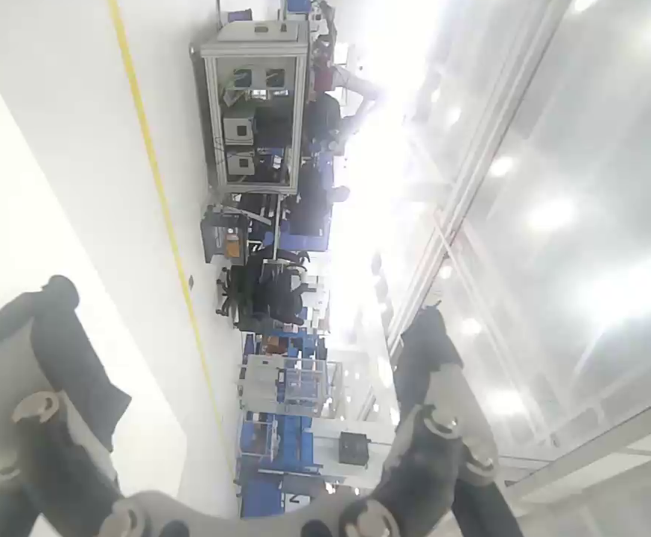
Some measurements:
Comparing the surface at 342,351 and the surface at 356,25, the more distant object is the surface at 342,351.
From the viewpoint, the surface at 33,220 is farther than the surface at 36,427 by approximately 0.22 meters.
Looking through the camera, the surface at 223,227 is about 2.99 meters away.
Of the surface at 506,43 and the surface at 348,225, the one nearer the lens is the surface at 506,43.
